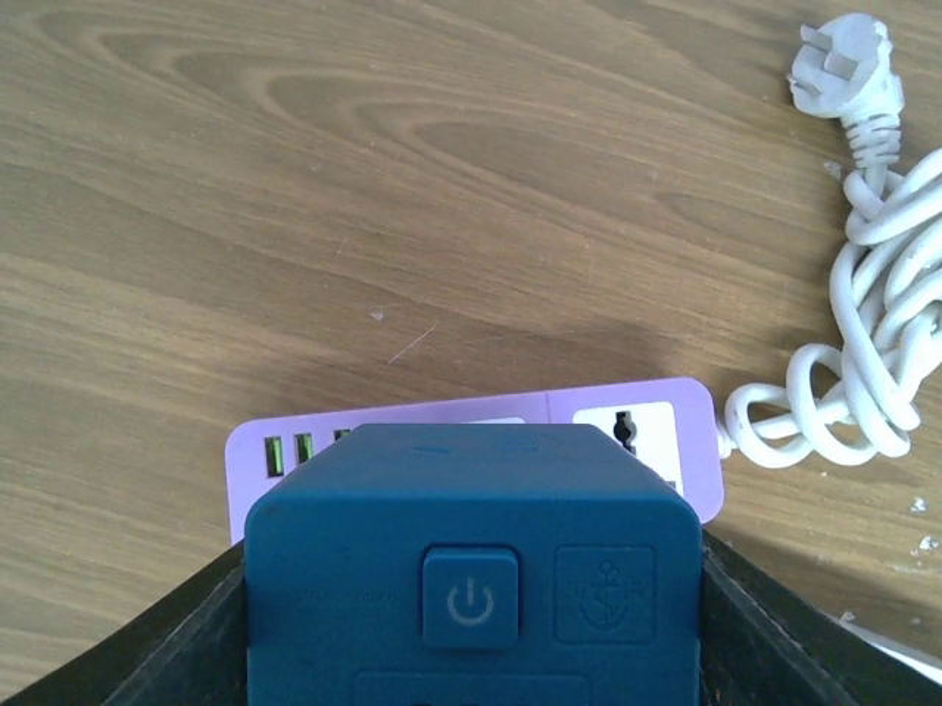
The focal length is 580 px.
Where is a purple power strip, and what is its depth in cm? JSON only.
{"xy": [624, 428], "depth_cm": 18.8}
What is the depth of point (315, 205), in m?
0.217
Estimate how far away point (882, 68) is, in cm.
20.2
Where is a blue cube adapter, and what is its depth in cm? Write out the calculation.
Position in the image: (468, 574)
Opposite edges: (246, 564), (701, 564)
Span in the image = 701 - 246 = 455 px
Real span ≈ 5.7 cm
Distance = focal length * real span / span in the image = 580 * 5.7 / 455 = 7.3 cm
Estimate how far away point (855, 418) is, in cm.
19.5
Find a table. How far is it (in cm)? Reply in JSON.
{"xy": [293, 177], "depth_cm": 21.7}
